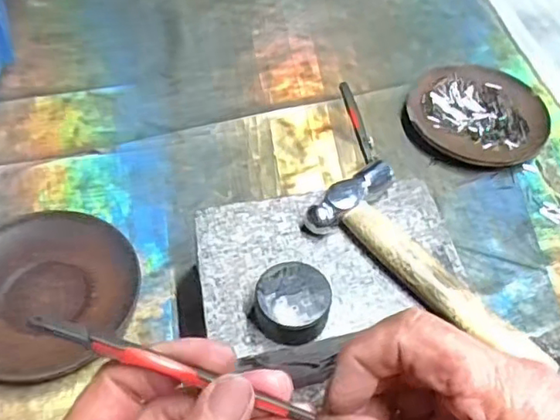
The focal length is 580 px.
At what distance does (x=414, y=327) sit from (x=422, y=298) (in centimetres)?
12.8

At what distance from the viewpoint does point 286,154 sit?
0.457 metres

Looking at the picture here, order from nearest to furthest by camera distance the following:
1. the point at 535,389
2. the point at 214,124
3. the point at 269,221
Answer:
the point at 535,389 → the point at 269,221 → the point at 214,124

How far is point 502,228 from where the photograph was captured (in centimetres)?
42.0

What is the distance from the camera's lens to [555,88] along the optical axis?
51.5cm

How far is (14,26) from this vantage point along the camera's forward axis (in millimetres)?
535

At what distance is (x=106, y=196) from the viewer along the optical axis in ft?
1.367

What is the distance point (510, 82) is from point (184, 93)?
283 millimetres

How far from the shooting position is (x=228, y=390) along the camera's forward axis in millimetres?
196

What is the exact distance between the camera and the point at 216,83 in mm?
499

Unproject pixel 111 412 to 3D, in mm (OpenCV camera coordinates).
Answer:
(-57, 69, 199)

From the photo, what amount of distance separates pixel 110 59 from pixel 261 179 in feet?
0.618

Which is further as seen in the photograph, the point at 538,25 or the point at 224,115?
the point at 538,25

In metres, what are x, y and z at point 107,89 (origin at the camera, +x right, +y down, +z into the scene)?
(-0.143, -0.100, 0.487)

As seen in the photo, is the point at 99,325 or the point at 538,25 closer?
the point at 99,325

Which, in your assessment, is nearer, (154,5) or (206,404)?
(206,404)

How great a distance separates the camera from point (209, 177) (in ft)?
1.436

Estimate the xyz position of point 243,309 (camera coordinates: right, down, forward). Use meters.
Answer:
(-0.019, 0.052, 0.304)

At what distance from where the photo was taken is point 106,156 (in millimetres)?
440

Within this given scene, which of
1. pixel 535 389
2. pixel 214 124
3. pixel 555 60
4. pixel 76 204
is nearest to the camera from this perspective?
pixel 535 389

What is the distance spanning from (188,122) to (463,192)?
0.729ft

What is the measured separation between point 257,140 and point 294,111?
4.5cm
